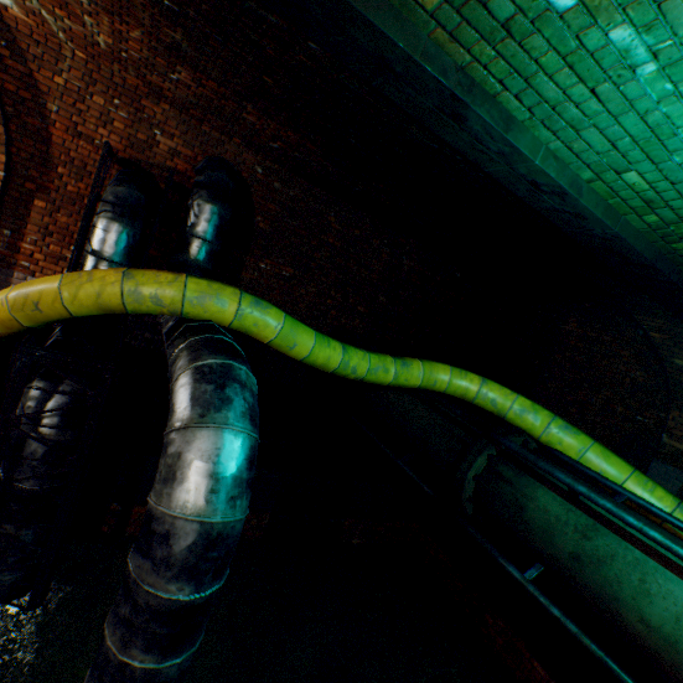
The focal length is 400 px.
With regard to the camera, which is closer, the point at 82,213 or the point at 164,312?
the point at 164,312

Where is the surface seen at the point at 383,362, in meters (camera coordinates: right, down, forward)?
(0.54, 0.29, 5.18)

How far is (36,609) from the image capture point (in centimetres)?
386

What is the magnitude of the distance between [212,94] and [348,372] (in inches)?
165

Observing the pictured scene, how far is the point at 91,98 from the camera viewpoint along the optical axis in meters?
5.63

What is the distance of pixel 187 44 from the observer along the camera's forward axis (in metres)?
4.54

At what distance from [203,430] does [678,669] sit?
3794 mm

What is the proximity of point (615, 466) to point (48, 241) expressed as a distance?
811 cm

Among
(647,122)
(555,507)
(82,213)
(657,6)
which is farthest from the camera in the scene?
(82,213)

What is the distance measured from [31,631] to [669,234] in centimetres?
739

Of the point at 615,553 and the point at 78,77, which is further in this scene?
the point at 78,77

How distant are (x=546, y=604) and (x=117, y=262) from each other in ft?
20.0

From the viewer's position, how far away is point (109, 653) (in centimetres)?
240

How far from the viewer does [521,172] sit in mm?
3319

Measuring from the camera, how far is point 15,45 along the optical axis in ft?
17.0

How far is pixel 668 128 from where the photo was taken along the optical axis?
2608 millimetres

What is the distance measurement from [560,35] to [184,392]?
3.06 metres

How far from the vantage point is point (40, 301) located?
3.43m

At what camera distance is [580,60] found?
232 cm

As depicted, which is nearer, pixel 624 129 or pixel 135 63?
pixel 624 129

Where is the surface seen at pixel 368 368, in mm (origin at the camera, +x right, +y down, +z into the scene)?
(340, 360, 5026)

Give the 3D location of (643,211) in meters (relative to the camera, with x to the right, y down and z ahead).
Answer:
(2.65, -1.13, 3.53)

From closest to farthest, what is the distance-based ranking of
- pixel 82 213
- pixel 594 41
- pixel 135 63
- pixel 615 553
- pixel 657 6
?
pixel 657 6, pixel 594 41, pixel 615 553, pixel 135 63, pixel 82 213
